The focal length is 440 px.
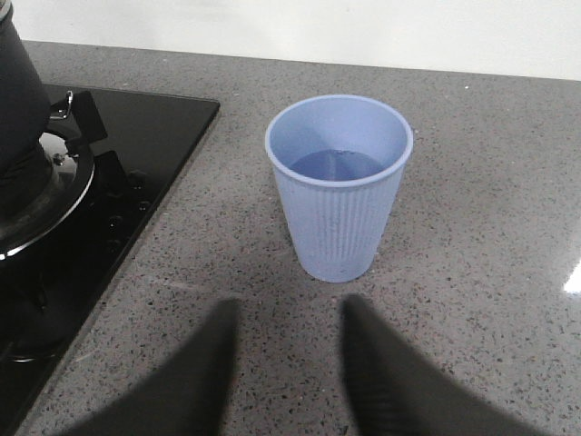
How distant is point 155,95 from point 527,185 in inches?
14.46

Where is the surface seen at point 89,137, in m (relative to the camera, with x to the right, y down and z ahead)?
(-0.184, -0.064, 0.403)

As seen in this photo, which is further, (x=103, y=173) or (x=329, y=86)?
(x=329, y=86)

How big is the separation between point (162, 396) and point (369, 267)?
232mm

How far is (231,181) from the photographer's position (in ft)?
1.278

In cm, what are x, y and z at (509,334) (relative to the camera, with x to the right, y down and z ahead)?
(13.4, 7.8, 27.7)

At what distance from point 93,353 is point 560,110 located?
1.473 feet

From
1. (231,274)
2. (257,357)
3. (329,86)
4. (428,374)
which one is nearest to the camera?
(428,374)

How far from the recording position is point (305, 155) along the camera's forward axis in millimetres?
284

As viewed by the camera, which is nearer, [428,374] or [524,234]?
[428,374]

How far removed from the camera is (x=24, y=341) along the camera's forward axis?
0.940ft

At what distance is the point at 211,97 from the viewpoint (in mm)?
480

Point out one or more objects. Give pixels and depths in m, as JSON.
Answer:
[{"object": "light blue ribbed plastic cup", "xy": [339, 186], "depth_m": 0.219}]

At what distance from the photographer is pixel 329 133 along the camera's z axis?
282mm

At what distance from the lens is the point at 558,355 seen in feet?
0.876

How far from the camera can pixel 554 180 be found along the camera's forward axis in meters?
0.367

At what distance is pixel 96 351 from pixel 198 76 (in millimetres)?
332

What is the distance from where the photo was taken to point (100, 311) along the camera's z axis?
1.004 feet
